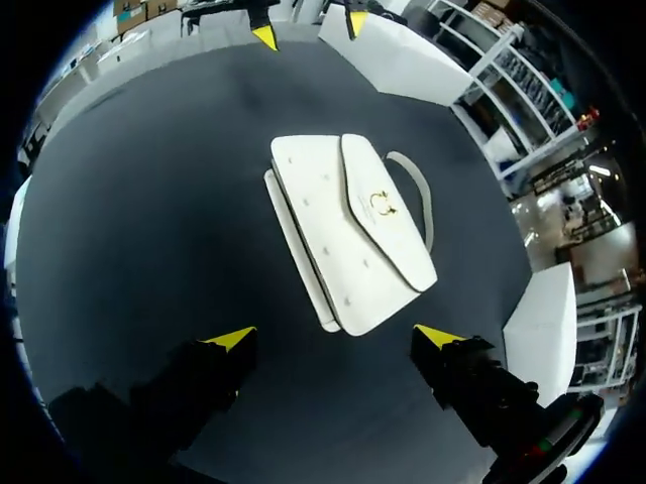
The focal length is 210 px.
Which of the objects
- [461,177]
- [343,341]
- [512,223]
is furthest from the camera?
[512,223]

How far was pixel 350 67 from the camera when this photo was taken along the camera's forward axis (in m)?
0.384

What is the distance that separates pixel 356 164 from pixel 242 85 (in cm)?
27.9

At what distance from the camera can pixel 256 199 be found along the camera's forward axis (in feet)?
0.736

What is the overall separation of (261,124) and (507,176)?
8.031 ft

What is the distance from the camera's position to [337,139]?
8.46 inches

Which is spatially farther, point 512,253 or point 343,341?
point 512,253

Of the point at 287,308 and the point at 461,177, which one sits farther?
the point at 461,177

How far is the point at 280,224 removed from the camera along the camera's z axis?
22.6cm

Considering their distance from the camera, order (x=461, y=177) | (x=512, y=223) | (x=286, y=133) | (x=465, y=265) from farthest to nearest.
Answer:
(x=512, y=223) → (x=461, y=177) → (x=465, y=265) → (x=286, y=133)

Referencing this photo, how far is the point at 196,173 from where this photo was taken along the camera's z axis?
0.675ft

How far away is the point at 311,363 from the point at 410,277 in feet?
0.431

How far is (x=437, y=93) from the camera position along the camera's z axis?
16.47 inches

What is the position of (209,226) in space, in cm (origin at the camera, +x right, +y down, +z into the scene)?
(-13.2, -2.5, 19.8)

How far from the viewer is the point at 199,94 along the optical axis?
0.234 m

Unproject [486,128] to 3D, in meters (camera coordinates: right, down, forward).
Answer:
(2.017, -1.618, 1.953)

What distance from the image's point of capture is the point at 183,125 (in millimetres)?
213

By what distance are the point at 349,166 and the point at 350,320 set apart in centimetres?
14.5

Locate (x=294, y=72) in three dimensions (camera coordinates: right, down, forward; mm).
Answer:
(-81, -360, 314)

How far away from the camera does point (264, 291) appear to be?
202mm

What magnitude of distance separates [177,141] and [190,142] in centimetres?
2.3

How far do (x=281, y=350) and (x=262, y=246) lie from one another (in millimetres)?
108
